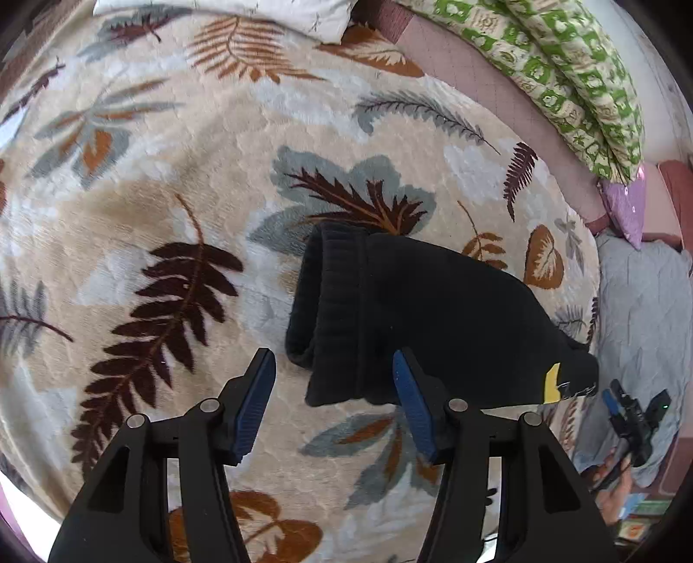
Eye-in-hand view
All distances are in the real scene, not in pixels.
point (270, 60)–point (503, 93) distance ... 0.363 meters
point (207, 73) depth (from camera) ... 0.174 meters
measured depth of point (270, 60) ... 0.202 meters
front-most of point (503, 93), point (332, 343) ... Point (332, 343)
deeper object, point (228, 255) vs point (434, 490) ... Point (434, 490)
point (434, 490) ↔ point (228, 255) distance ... 0.279 meters
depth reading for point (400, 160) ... 0.234 meters
